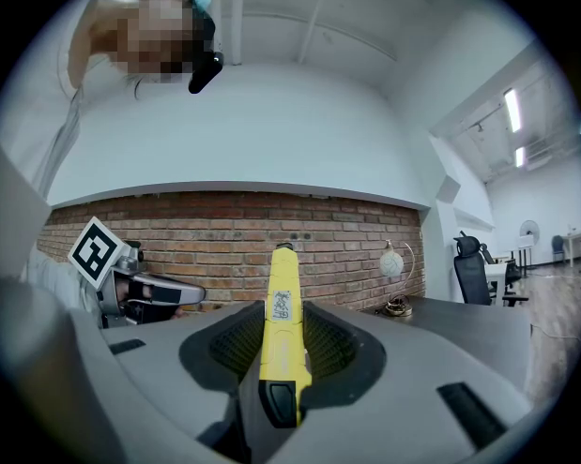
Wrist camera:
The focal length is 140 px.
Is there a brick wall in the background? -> Yes, there is.
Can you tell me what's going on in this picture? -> A gripper holds a yellow and black object upright over a grey surface, with a person leaning in at the upper left, a brick wall behind and an office-like space to the right.
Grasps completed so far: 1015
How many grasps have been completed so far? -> So far, 1015 grasps have been completed.
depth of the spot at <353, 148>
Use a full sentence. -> The spot at <353, 148> lies at roughly 784 millimeters from the camera.
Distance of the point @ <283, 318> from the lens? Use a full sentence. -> Measured from the camera, the point @ <283, 318> is 100 millimeters away.
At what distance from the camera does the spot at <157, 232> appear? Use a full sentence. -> Judging by eye, the spot at <157, 232> is 583 millimeters from the camera.
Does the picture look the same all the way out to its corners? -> No, the corners fade to black, as they often do with a wide fisheye lens.
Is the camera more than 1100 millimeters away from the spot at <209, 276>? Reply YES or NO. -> NO
